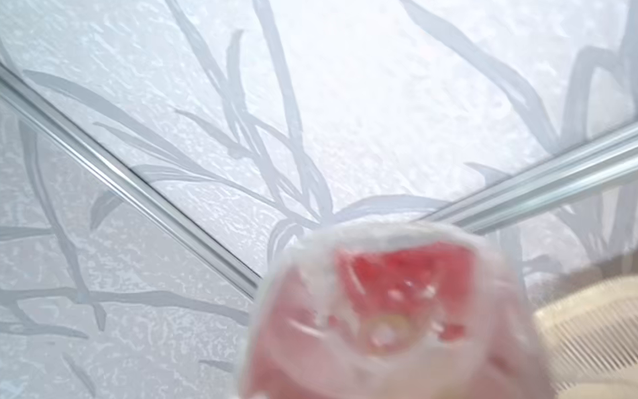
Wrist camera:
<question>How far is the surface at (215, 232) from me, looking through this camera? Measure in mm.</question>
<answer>approximately 836 mm</answer>
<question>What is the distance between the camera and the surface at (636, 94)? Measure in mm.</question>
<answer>approximately 330 mm</answer>
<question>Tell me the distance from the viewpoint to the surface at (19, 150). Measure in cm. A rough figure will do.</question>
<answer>approximately 80 cm</answer>
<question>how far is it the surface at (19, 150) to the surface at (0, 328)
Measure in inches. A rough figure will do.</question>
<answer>approximately 10 in</answer>
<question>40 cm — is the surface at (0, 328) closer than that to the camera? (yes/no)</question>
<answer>no</answer>
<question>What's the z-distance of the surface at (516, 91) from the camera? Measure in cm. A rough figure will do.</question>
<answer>approximately 38 cm</answer>
